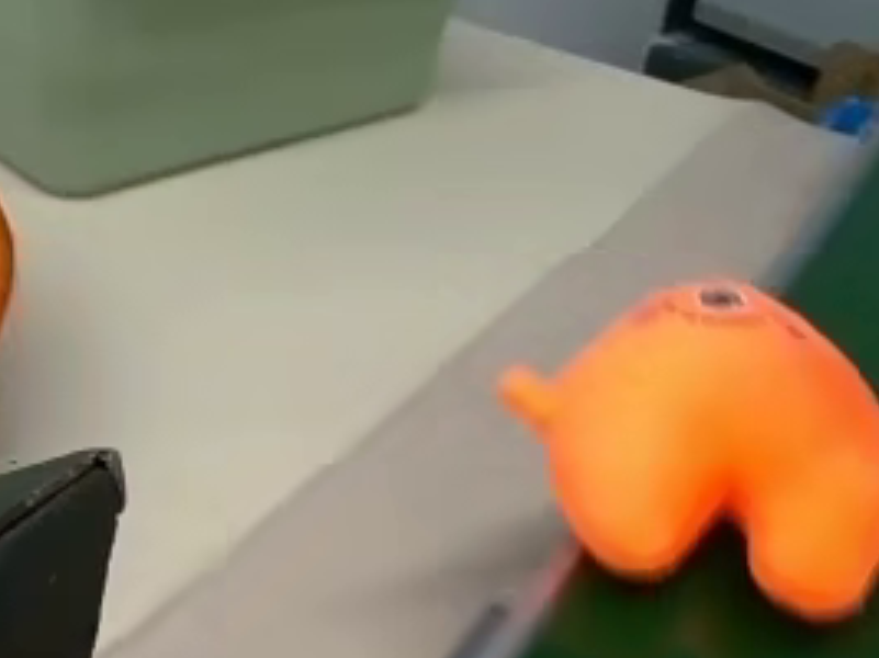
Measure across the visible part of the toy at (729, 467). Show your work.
Physical span ≈ 8.7 cm
Edges: (598, 336), (863, 601)
Span in the image = √((863 - 598)² + (601 - 336)²) = 375 px
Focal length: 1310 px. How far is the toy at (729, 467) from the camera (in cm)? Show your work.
Distance = focal length × physical span / span in the image = 1310 × 8.7 / 375 = 30.4 cm
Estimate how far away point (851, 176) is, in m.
0.55
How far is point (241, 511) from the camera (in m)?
0.42
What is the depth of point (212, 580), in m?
0.39
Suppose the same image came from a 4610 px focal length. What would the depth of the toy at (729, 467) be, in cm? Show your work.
Distance = focal length × physical span / span in the image = 4610 × 8.7 / 375 = 107.0 cm
